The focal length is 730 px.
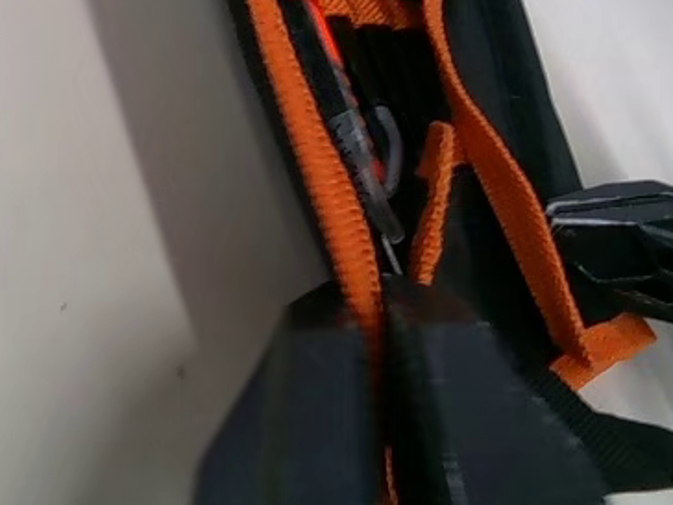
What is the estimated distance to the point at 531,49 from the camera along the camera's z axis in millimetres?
189

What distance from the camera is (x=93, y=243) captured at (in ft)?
0.33

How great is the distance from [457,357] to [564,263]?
112mm

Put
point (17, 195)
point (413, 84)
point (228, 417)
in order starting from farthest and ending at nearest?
point (413, 84) → point (17, 195) → point (228, 417)

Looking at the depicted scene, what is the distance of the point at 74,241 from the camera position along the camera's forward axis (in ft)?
0.33

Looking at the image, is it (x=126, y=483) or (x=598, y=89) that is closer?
(x=126, y=483)

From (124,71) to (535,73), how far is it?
112 millimetres

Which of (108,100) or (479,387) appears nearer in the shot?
(479,387)

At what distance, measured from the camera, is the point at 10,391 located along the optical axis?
85 millimetres

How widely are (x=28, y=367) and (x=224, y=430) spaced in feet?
0.11

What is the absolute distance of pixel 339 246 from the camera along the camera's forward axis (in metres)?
0.09

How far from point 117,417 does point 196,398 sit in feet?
0.04

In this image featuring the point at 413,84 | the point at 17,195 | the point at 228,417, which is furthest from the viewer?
the point at 413,84

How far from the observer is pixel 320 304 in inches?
3.58

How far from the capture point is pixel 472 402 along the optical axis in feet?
0.23

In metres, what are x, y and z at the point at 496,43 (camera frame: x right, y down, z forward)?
(0.040, -0.053, 0.185)

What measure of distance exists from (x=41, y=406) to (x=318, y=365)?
0.04m

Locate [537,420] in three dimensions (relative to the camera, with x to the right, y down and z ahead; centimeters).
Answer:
(1.8, 1.5, 6.7)

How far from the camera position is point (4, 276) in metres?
0.09

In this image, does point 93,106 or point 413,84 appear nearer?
point 93,106

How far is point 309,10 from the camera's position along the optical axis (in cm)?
13.9

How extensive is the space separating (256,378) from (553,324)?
100 mm

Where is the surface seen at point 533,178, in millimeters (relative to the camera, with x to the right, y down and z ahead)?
(49, -19, 183)
